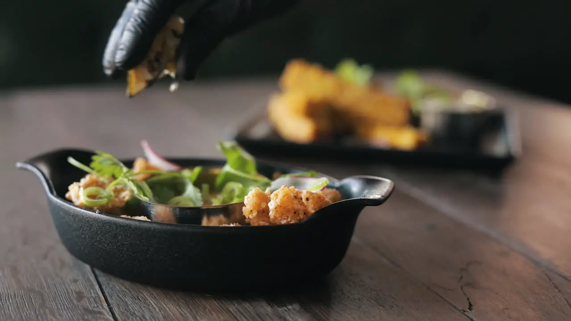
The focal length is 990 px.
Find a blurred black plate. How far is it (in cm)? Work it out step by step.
Location: (361, 151)
Edges: (231, 137), (519, 151)
Size in the image = √((519 - 231)² + (151 - 137)²) = 288 px
Physical size ≈ 25.1 cm
Depth = focal length × physical size / size in the image = 990 × 25.1 / 288 = 86.3 cm
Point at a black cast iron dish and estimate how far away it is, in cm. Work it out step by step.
Location: (205, 243)
Edges: (53, 223), (348, 246)
Size in the image = √((348 - 53)² + (246 - 223)²) = 296 px
Physical size ≈ 16.5 cm
Depth = focal length × physical size / size in the image = 990 × 16.5 / 296 = 55.2 cm
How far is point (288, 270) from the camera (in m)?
0.557
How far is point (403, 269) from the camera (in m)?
0.616
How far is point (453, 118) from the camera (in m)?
0.915
